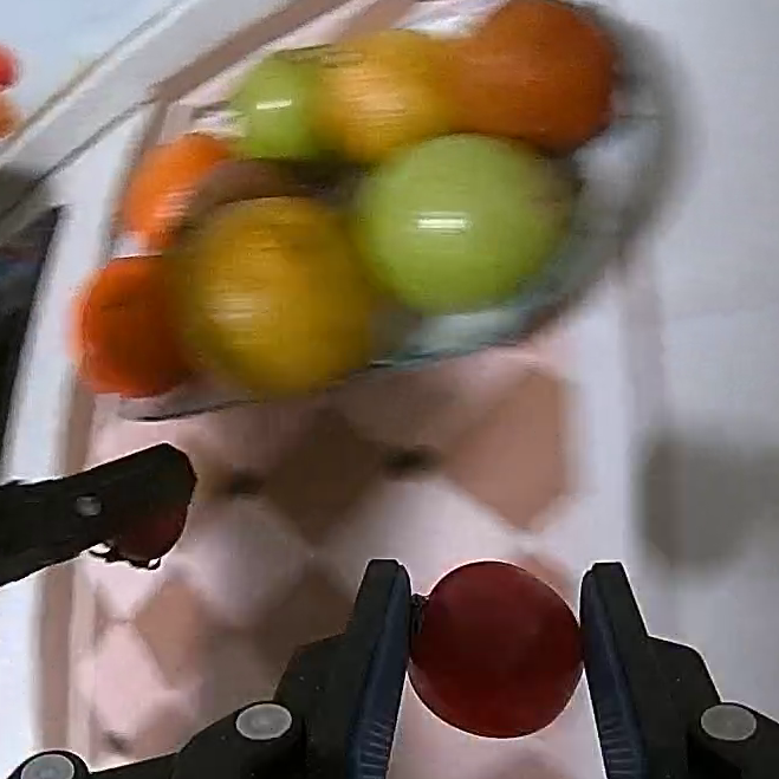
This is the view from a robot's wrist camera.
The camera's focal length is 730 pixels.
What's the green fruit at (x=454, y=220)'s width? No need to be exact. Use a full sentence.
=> To fit around the green fruit at (x=454, y=220), the fingers should spread 62mm.
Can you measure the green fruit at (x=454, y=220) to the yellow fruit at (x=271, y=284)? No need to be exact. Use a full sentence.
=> The green fruit at (x=454, y=220) and the yellow fruit at (x=271, y=284) are 53mm apart.
